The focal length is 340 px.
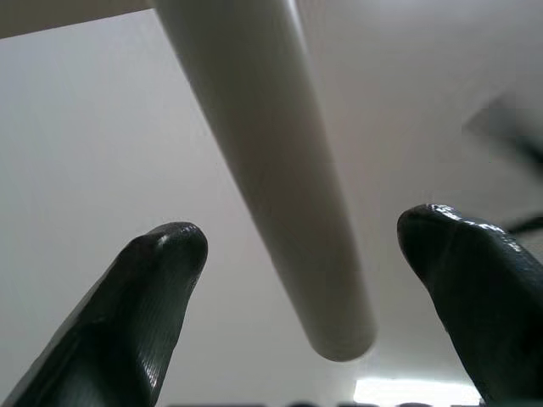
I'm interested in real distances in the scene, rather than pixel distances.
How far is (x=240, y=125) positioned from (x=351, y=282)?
5.6 centimetres

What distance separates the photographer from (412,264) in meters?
0.095

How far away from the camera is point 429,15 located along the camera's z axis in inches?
34.41

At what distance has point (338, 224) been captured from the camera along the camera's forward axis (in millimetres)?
91

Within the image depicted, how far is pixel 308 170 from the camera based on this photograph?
0.081 metres

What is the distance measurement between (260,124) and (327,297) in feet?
0.181

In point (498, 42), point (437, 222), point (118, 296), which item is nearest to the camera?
point (118, 296)

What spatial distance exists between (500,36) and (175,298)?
1041 millimetres

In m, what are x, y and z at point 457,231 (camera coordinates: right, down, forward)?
(0.042, 0.008, 0.076)

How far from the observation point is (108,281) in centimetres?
6.7

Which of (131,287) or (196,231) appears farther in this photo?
(196,231)

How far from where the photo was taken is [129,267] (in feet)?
0.229

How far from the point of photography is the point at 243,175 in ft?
0.270

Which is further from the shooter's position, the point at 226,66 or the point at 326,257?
the point at 326,257

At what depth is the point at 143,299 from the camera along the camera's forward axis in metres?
0.067

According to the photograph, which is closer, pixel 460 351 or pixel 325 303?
pixel 460 351

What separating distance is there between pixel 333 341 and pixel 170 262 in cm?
6.0

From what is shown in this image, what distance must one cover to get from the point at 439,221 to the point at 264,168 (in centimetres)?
4.4

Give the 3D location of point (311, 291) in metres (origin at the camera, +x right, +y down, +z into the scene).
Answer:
(0.012, 0.027, 0.099)

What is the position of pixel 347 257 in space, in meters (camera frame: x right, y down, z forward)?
(0.022, 0.017, 0.095)

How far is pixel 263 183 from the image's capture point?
81 mm

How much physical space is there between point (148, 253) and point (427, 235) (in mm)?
68

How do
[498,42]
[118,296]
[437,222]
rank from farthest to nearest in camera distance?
1. [498,42]
2. [437,222]
3. [118,296]
